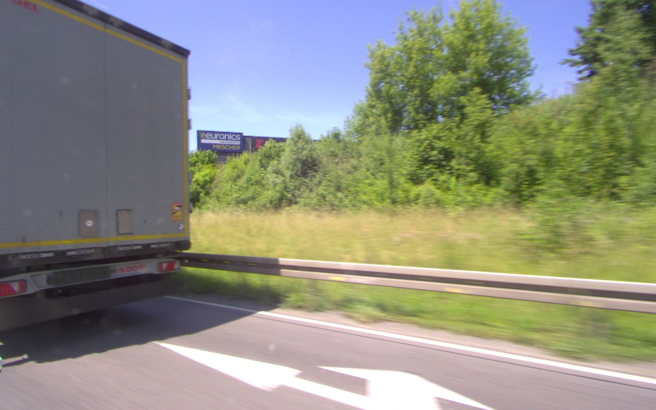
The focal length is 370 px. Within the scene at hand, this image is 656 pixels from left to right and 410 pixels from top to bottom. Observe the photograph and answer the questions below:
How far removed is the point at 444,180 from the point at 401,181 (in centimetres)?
258

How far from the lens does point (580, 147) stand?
52.8 feet

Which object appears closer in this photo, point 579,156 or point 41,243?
point 41,243

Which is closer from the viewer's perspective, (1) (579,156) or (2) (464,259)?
(2) (464,259)

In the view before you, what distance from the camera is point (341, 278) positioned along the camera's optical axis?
577cm

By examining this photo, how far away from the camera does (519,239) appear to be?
835 cm

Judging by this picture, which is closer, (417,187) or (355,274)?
(355,274)

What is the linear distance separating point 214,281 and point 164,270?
2878 mm

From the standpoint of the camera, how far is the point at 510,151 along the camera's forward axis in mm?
17072

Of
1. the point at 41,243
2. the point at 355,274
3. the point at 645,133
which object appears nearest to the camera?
the point at 41,243

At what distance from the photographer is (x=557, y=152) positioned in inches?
663

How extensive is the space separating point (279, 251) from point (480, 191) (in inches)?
429

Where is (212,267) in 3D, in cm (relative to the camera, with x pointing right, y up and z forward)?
(-235, -123, 738)

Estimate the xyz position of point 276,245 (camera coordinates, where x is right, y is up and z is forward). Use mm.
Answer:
(-1520, -1164, 10796)

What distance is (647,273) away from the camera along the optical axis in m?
5.98

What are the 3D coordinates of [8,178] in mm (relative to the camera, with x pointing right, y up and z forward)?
(-2981, 241, 3404)

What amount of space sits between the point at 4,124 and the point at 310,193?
2136 centimetres

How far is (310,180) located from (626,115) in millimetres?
18033

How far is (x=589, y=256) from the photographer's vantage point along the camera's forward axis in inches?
273

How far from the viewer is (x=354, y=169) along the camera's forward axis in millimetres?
25948

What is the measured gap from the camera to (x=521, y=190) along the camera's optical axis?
16.3m

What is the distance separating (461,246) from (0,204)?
768 centimetres

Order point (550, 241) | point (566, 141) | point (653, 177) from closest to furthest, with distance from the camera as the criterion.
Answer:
point (550, 241), point (653, 177), point (566, 141)
